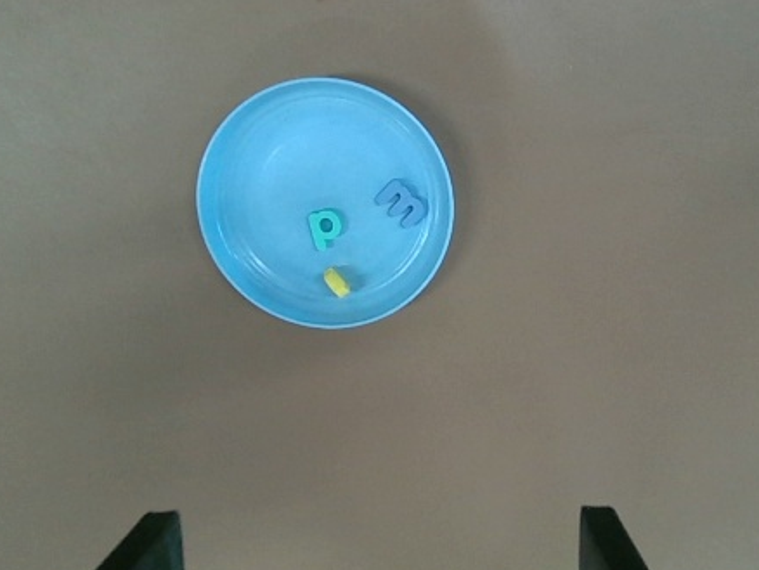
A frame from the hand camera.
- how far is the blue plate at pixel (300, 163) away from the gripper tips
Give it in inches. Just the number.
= 15.7
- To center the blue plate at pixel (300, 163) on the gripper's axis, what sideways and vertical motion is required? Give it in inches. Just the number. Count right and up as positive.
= [-3.5, 4.4]
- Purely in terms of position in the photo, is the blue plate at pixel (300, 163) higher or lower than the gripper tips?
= higher
